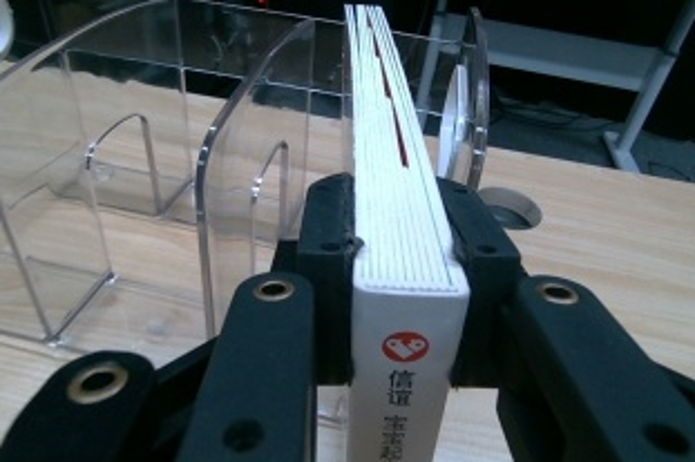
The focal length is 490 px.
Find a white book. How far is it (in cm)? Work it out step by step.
Position in the image: (401, 235)
Edges: (355, 236), (451, 236)
Apparent size = 451 - 355 = 96 px
Real size ≈ 1.6 cm
Depth = focal length × real size / apparent size = 490 × 1.6 / 96 = 8.2 cm
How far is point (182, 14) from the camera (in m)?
0.261
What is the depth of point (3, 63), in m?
0.254
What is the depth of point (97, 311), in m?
0.241
